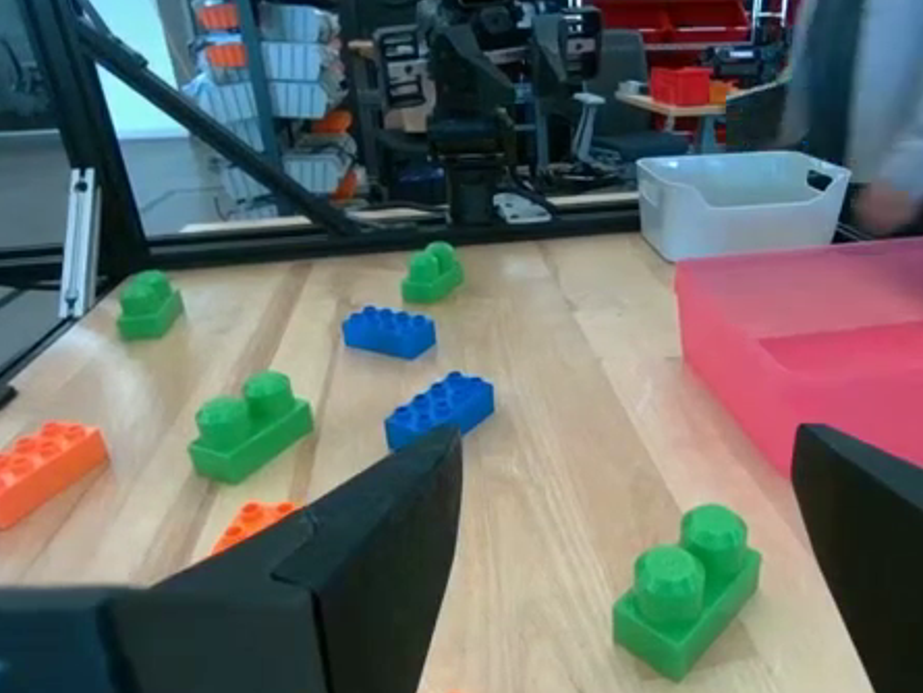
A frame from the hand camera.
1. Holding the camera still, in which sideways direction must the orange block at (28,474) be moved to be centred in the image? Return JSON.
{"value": "right"}
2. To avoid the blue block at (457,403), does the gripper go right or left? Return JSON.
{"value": "right"}
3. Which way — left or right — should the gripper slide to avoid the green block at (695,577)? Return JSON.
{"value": "left"}
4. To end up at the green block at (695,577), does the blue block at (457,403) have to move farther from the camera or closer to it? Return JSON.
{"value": "closer"}
